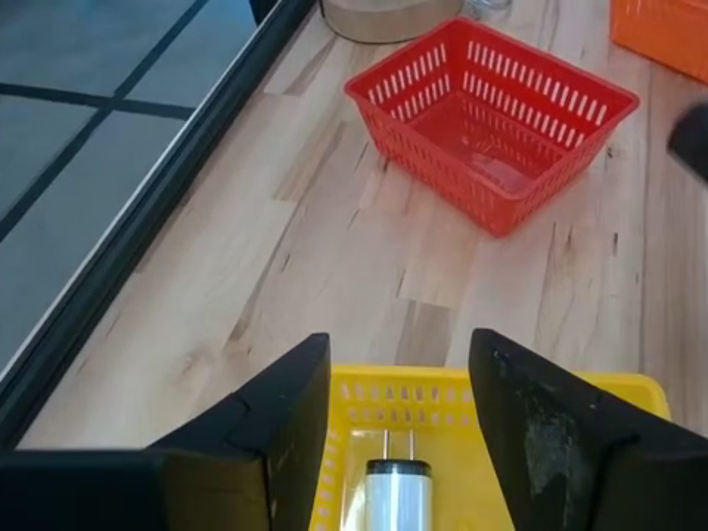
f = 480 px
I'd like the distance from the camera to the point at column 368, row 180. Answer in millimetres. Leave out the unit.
354

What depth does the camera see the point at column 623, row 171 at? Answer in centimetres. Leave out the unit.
32.1

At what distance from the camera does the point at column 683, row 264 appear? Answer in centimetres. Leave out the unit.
27.6

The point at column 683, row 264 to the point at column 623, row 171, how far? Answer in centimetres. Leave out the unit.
7.8

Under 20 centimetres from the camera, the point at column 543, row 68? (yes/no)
No

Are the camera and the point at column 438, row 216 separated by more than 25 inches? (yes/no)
No

